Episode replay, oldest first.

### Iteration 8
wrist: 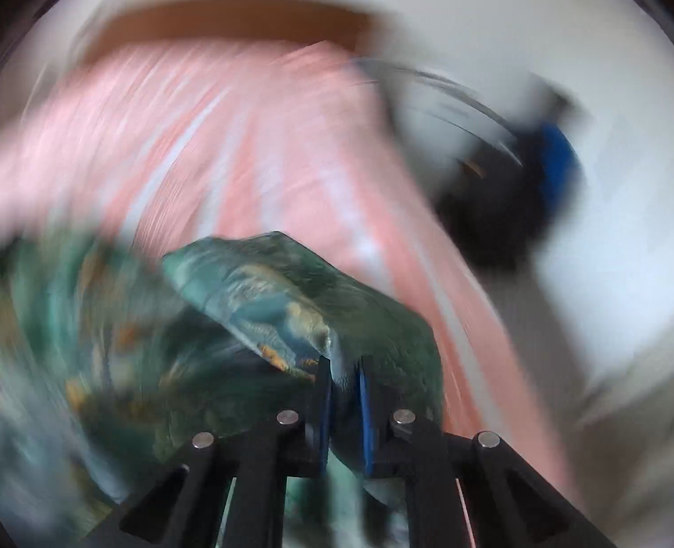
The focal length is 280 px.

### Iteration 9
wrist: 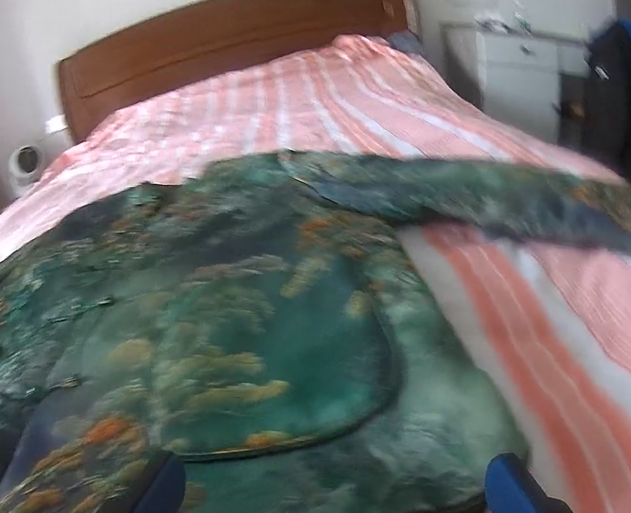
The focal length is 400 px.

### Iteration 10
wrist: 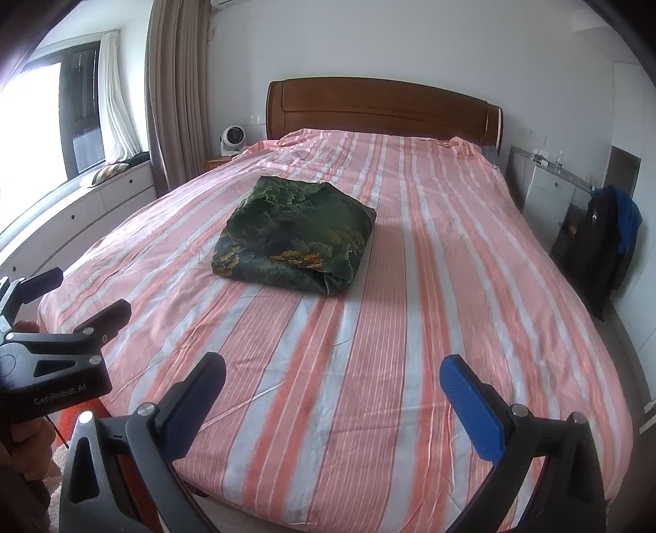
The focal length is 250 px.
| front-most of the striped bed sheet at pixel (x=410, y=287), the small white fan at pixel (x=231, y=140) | the striped bed sheet |
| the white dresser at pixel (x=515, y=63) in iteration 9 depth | 65.6 inches |
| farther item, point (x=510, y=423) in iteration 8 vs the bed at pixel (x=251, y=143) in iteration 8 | the bed at pixel (x=251, y=143) in iteration 8 |
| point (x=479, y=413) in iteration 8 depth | 8.3 inches |
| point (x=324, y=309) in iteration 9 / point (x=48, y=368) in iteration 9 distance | 8.0 inches |
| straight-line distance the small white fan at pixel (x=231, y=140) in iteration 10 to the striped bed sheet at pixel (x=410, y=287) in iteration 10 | 84.0 inches |
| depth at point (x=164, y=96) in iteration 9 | 68.8 inches |
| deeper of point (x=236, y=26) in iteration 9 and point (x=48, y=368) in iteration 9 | point (x=236, y=26) in iteration 9 |
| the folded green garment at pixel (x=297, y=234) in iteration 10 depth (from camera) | 16.6 inches |
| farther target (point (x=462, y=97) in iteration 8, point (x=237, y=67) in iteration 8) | point (x=462, y=97) in iteration 8 |
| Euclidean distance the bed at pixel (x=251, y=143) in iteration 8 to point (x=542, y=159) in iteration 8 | 59.7 inches |
